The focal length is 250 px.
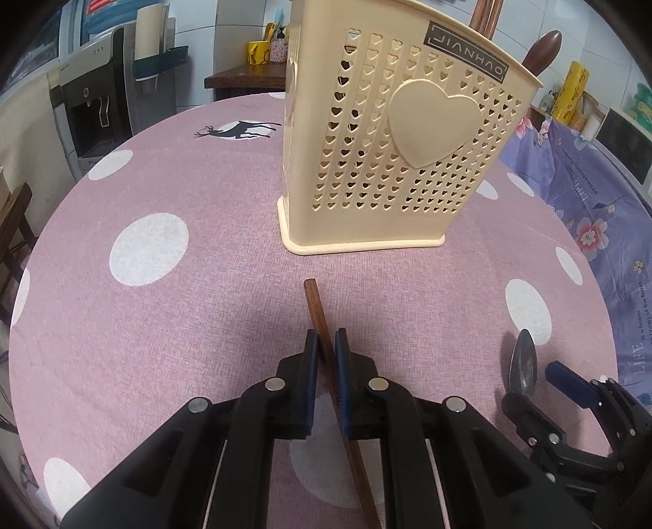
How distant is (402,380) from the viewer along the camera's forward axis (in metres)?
0.124

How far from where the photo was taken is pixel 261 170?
0.705 ft

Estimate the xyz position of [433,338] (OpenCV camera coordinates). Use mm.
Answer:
(66, 41, 142)

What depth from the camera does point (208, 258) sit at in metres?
0.150

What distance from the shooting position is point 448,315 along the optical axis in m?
0.153

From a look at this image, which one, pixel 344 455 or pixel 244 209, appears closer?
pixel 344 455

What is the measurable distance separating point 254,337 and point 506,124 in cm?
18.9

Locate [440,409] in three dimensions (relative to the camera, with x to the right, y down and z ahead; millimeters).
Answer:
(36, 43, 64)

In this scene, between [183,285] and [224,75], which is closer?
[183,285]

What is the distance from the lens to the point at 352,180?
125 millimetres

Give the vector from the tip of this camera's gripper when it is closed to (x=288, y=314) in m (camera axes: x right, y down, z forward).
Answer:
(-0.021, -0.012, 0.007)

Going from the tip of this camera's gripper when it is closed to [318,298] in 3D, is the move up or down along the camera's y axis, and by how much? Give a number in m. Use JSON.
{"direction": "up", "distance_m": 0.020}

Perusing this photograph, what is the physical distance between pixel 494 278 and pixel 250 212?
0.210 metres

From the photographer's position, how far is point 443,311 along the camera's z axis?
155 mm

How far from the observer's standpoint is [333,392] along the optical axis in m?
0.115

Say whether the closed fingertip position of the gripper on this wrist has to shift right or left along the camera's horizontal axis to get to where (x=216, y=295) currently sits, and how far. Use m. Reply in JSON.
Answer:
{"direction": "left", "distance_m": 0.064}

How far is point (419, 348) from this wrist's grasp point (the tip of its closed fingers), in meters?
0.057

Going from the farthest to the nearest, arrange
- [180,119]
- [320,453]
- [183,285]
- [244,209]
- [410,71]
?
[180,119] → [244,209] → [183,285] → [320,453] → [410,71]

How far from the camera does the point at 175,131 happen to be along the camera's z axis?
0.843ft

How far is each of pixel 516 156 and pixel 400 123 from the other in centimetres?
73.1

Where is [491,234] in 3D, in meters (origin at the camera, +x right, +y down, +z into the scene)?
(0.174, -0.041, 0.220)

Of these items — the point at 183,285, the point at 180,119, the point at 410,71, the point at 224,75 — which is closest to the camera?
the point at 410,71

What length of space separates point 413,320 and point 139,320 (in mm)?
168

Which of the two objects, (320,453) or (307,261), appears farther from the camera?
(307,261)

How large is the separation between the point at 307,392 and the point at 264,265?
0.096m

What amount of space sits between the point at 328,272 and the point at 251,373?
78mm

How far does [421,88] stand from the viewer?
0.080 meters
